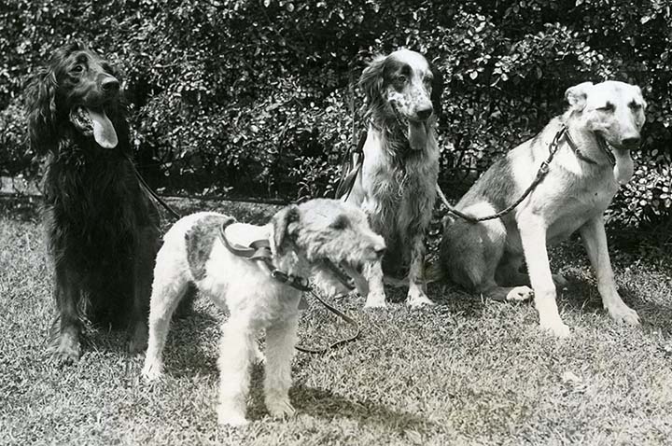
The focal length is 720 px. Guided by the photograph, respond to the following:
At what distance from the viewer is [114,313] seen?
4.86m

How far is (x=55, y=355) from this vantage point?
4.40m

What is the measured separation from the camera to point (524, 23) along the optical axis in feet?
20.6

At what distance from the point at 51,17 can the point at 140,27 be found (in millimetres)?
1261

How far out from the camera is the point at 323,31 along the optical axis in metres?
6.95

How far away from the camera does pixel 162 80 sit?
24.5 ft

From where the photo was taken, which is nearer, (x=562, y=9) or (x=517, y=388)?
(x=517, y=388)

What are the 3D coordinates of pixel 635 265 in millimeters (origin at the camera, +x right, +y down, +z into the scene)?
(2630, 373, 6336)

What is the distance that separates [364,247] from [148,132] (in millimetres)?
5433

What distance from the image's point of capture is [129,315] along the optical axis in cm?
484

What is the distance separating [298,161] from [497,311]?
2.96 m

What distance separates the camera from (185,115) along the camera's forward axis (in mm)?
7391

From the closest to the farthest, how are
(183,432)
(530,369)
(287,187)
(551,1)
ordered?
1. (183,432)
2. (530,369)
3. (551,1)
4. (287,187)

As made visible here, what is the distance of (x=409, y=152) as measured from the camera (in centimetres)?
544

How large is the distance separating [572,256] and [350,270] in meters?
4.02

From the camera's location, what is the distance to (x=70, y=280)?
4.58m

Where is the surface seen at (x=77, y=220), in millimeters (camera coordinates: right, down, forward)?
(-1601, -14, 4473)

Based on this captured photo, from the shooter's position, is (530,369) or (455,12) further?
(455,12)

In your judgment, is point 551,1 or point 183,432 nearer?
point 183,432

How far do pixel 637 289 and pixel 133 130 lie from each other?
17.5ft

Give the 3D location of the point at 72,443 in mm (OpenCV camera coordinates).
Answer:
(-1255, 1050, 3430)

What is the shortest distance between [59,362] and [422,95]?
2.98 m

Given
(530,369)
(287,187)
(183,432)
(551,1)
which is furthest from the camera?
(287,187)
